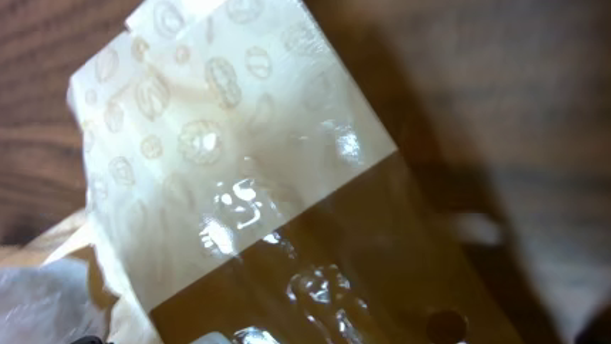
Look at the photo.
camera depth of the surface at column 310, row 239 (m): 0.104
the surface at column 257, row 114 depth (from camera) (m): 0.103
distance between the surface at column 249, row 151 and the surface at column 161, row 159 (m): 0.025
